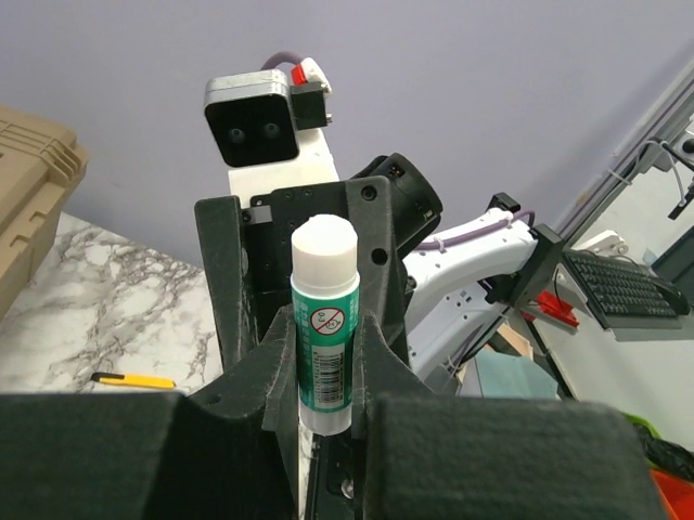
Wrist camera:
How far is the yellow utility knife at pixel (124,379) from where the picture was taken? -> 0.57 metres
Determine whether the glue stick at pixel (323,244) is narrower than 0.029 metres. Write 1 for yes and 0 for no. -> 1
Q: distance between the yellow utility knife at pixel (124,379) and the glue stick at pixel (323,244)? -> 0.58 metres
